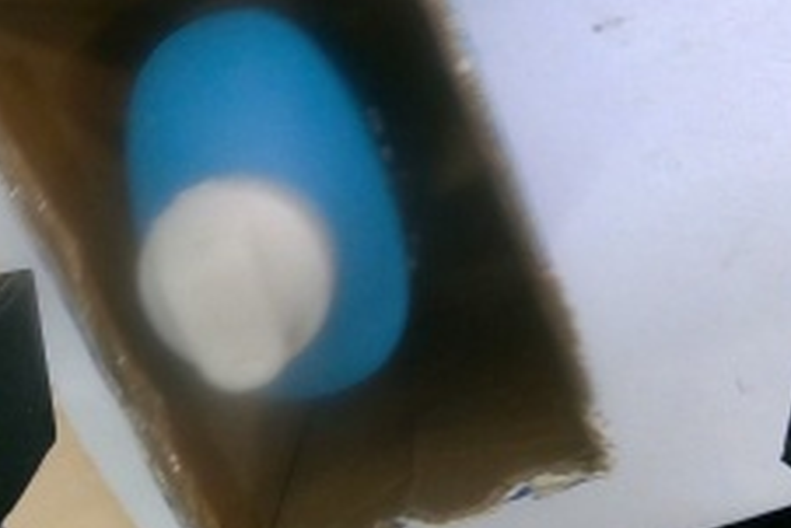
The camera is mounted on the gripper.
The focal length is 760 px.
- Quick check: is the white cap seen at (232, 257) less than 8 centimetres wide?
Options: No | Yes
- Yes
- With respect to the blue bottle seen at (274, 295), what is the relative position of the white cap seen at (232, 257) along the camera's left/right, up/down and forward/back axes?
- left 0.7 centimetres, up 0.6 centimetres and back 0.0 centimetres
